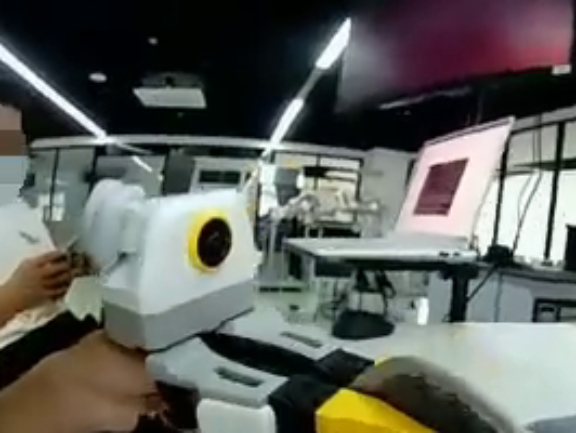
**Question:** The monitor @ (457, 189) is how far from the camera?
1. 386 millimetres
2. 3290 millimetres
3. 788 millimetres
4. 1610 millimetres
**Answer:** 3. 788 millimetres

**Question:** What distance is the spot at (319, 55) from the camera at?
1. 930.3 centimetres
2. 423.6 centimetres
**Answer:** 2. 423.6 centimetres

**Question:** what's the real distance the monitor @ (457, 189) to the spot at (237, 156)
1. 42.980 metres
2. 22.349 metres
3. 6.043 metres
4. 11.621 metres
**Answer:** 3. 6.043 metres

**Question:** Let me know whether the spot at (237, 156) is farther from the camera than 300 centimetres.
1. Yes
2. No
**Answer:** 1. Yes

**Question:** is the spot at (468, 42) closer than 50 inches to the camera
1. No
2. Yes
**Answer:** 2. Yes

